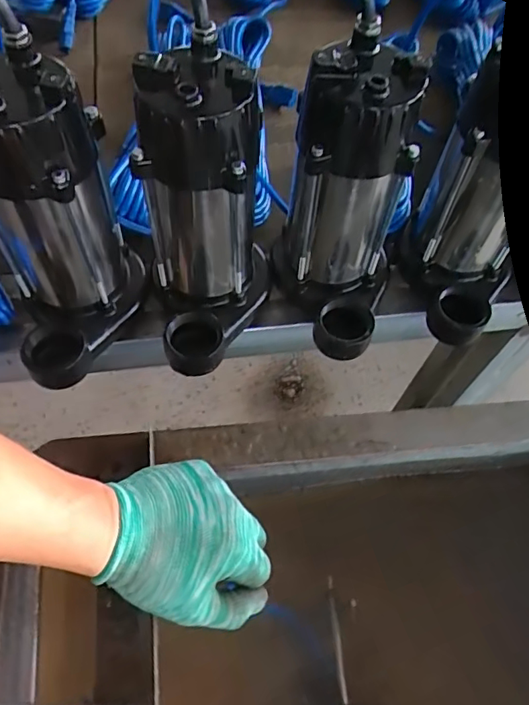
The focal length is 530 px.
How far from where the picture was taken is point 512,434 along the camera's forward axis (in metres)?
0.521

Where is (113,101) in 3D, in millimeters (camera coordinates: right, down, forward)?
(-199, -332, 706)

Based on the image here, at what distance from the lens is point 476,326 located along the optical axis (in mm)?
523

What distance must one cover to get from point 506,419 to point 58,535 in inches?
16.57

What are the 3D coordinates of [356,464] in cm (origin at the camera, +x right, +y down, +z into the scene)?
(8.8, 10.8, 51.5)

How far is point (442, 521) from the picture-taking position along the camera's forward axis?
618 millimetres

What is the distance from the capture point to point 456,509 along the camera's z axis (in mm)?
617

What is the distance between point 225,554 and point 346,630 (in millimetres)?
303

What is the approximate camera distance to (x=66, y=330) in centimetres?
50.0

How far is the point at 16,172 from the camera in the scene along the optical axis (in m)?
0.371

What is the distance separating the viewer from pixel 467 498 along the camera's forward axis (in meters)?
0.617

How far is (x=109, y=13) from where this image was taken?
820 millimetres

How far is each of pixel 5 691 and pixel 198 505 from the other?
8.32 inches

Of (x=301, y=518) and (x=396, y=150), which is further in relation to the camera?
(x=301, y=518)

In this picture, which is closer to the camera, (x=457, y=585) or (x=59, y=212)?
(x=59, y=212)

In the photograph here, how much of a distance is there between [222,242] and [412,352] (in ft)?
3.258

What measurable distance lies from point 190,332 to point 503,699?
486 millimetres

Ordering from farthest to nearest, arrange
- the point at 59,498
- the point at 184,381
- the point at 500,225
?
1. the point at 184,381
2. the point at 500,225
3. the point at 59,498

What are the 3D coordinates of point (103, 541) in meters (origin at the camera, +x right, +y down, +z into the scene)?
(-0.100, 0.118, 0.333)

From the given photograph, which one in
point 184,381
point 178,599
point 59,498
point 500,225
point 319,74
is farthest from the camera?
point 184,381

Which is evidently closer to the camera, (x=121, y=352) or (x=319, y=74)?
(x=319, y=74)

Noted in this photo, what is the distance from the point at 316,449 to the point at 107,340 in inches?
8.84

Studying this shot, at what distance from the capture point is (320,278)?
0.538 metres
